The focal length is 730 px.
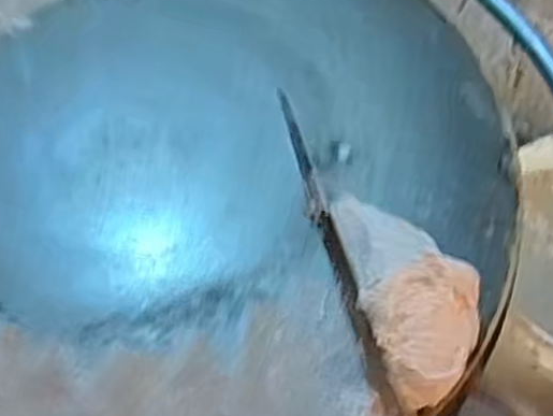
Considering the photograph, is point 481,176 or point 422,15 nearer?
point 481,176

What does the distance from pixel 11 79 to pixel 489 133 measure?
41.6cm

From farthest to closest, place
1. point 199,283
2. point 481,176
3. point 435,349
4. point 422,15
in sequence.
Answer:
point 422,15, point 481,176, point 199,283, point 435,349

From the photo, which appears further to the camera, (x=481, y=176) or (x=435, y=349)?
(x=481, y=176)

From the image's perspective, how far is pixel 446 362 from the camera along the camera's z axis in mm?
500

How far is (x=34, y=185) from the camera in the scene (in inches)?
23.30

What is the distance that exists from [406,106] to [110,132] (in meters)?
0.255

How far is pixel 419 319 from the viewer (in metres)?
0.495

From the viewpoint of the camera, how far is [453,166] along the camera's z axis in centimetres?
63.6

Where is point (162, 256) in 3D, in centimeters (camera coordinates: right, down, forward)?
(-9.0, 3.8, 56.8)

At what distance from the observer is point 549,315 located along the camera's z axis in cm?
86.3

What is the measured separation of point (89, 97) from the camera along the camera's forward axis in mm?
643

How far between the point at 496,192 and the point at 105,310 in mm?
329

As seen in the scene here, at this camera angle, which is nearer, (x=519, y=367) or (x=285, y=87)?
(x=285, y=87)

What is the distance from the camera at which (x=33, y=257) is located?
55.5cm

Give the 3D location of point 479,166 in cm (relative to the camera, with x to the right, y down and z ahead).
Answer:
(16.4, -3.1, 63.7)

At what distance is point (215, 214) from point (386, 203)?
0.455 feet

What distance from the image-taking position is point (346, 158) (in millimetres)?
634

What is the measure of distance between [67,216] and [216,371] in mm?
179

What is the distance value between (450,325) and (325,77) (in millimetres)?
268

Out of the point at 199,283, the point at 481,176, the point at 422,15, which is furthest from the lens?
the point at 422,15

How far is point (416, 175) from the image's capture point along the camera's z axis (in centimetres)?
63.0

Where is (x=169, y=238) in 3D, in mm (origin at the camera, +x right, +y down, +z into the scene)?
(-87, 25, 579)
